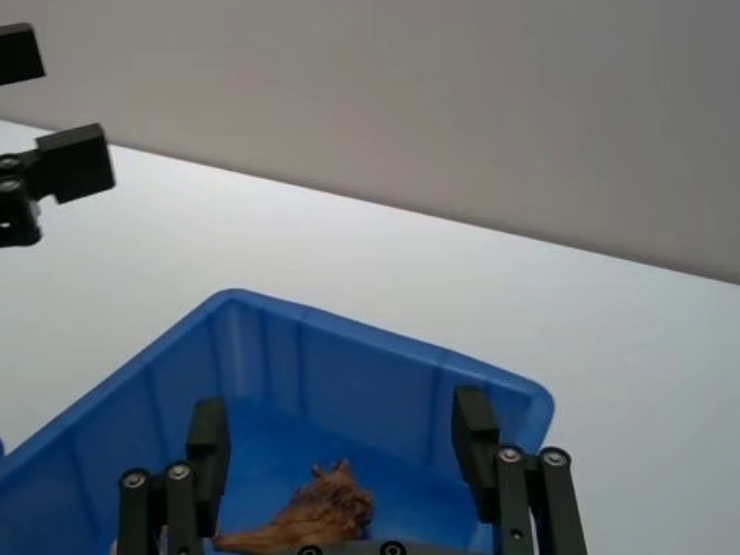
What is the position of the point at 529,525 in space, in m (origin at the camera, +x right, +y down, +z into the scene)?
(0.031, 0.049, 0.127)

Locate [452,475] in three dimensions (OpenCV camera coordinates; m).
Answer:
(0.040, 0.097, 0.313)

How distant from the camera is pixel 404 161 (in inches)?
22.10

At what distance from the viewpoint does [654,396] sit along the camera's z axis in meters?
0.373

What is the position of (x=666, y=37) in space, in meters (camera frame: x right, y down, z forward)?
(0.199, -0.162, 0.424)

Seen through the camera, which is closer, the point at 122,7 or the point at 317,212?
the point at 317,212

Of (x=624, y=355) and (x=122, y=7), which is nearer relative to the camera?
(x=624, y=355)

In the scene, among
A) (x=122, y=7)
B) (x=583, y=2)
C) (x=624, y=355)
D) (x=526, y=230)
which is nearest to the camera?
(x=624, y=355)

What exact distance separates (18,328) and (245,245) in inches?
7.22

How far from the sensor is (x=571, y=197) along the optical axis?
0.507m

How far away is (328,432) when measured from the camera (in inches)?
13.25

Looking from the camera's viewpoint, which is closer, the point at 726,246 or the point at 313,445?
the point at 313,445

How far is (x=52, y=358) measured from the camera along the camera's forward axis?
38.9 cm

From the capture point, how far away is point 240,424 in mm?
339

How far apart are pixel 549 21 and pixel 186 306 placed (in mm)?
334

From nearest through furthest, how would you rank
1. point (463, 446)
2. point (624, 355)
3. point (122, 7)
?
point (463, 446), point (624, 355), point (122, 7)

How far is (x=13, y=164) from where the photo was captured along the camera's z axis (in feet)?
0.511

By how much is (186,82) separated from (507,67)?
13.01 inches

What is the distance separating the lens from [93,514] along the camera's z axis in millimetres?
268

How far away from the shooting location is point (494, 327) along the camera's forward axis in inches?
16.82

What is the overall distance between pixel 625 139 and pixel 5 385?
456mm

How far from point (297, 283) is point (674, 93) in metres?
0.297

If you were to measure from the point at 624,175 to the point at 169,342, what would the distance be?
0.360 metres
